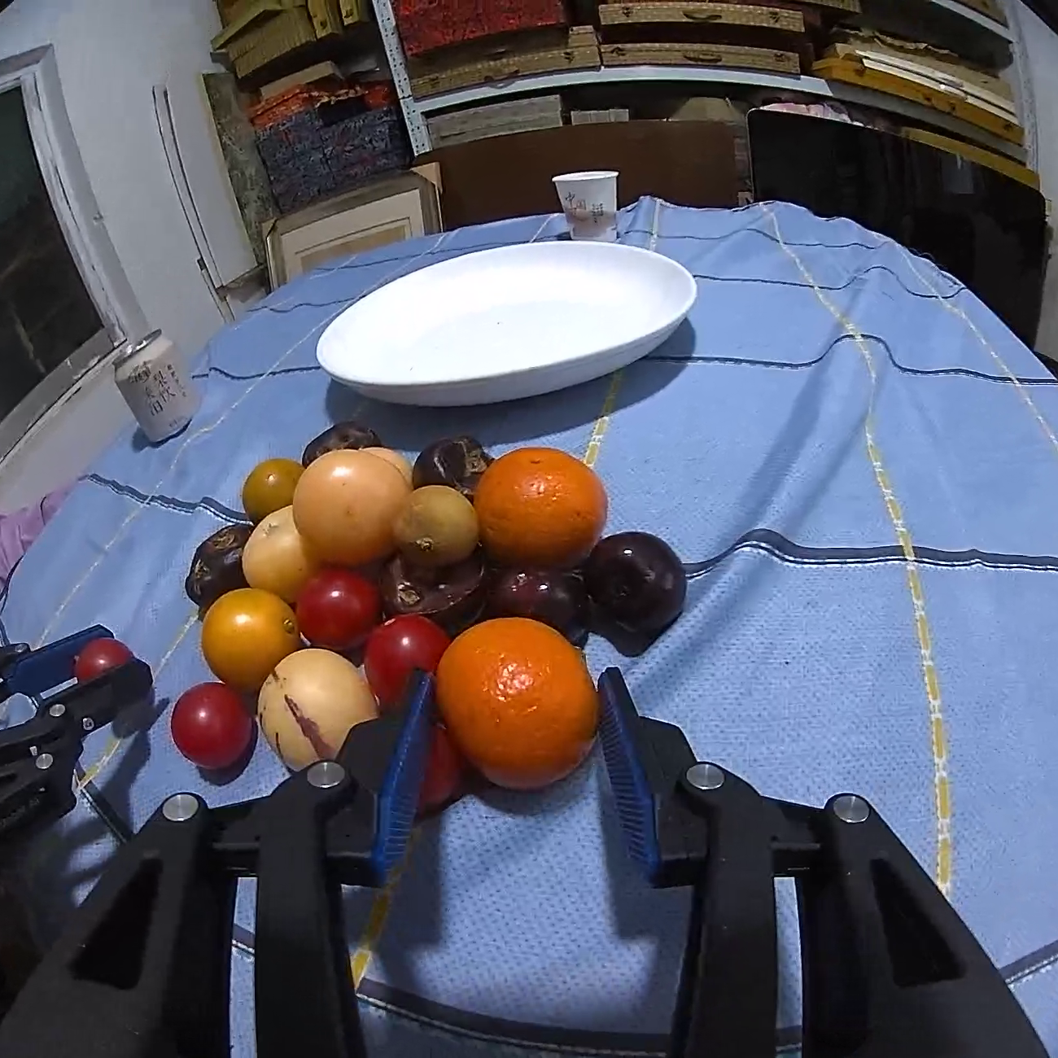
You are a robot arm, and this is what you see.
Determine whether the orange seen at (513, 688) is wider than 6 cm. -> no
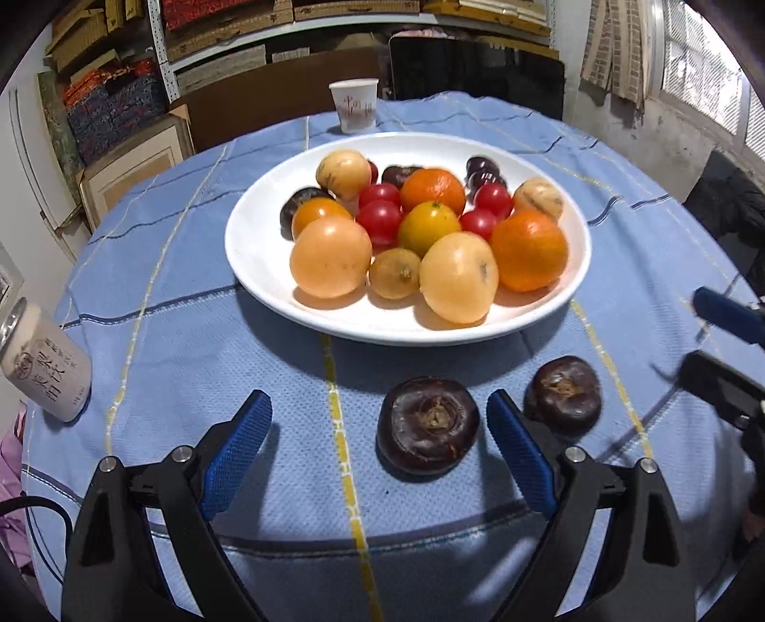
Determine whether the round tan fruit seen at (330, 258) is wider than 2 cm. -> yes
